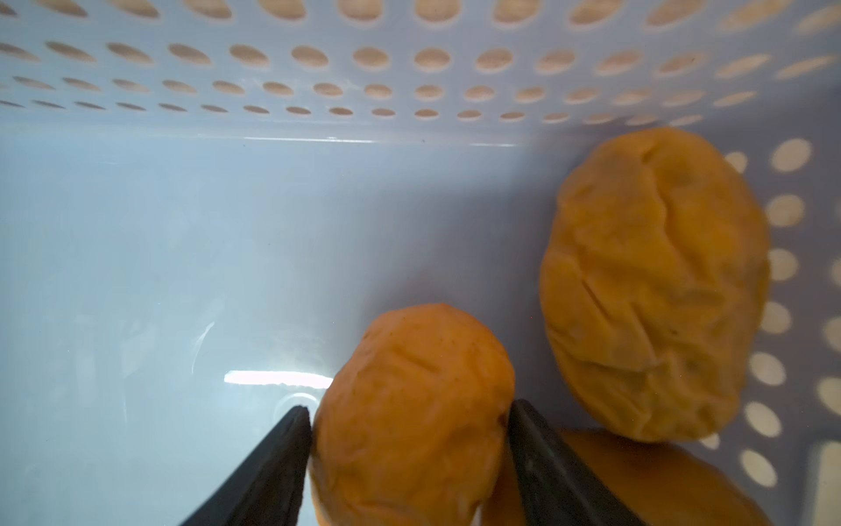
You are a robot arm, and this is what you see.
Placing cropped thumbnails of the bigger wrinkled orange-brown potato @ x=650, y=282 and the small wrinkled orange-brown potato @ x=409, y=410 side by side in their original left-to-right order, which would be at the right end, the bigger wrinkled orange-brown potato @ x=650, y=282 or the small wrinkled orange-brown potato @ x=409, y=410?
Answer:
The bigger wrinkled orange-brown potato
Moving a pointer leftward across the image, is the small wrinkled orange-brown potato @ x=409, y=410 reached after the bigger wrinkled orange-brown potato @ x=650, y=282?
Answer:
Yes
